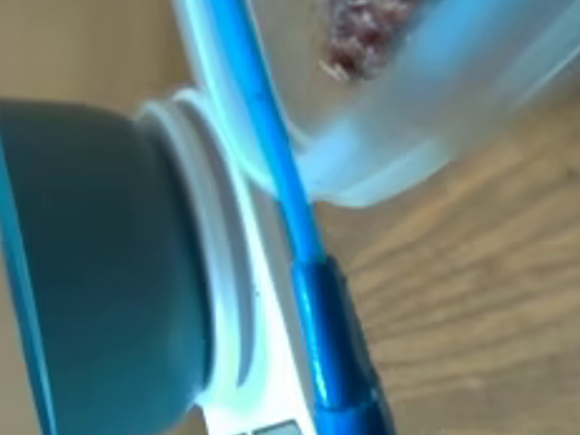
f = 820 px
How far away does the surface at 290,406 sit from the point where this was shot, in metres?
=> About 0.310m from the camera.
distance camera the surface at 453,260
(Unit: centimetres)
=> That's 22.6cm.
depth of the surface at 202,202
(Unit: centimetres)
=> It's about 32.7cm away.
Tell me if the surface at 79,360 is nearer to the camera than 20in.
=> yes
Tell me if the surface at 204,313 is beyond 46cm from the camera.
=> no
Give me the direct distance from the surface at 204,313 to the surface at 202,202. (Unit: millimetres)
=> Looks like 45mm.
